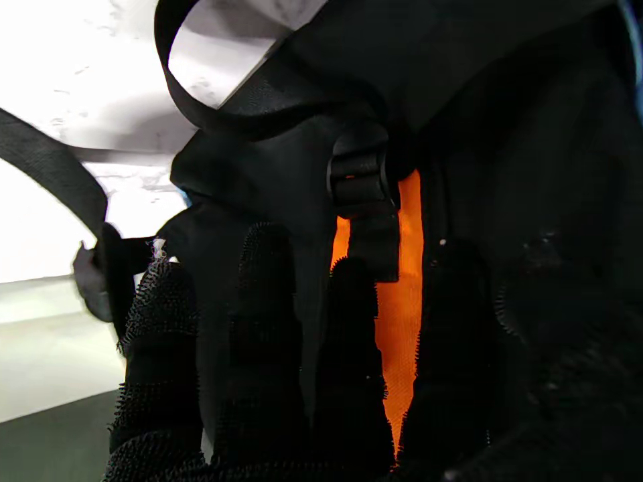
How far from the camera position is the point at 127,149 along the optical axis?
238 millimetres

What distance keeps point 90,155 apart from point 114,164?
1.8cm

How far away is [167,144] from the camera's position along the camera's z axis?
24.7cm

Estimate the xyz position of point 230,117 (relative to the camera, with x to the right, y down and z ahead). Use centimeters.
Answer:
(-5.5, -7.6, 22.7)

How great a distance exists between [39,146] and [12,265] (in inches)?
9.05

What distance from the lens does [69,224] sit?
1.046ft

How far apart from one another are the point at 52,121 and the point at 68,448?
0.570m

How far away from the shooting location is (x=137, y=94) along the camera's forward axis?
192 millimetres

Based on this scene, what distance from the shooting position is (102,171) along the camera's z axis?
254 mm

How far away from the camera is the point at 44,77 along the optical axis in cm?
16.5

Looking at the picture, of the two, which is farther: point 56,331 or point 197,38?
point 56,331

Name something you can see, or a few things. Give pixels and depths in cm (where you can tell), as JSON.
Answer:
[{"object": "loose black shoulder strap", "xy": [17, 147], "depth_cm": 20.3}, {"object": "strap buckle", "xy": [361, 177]}]

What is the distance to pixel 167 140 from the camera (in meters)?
0.243

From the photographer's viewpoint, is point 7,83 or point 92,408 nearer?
point 7,83

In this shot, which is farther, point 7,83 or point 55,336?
point 55,336

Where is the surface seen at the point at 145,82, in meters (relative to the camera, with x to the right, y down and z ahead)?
(-0.087, -0.079, 0.186)

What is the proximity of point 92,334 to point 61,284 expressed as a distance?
9.8cm

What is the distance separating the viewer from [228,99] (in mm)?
220
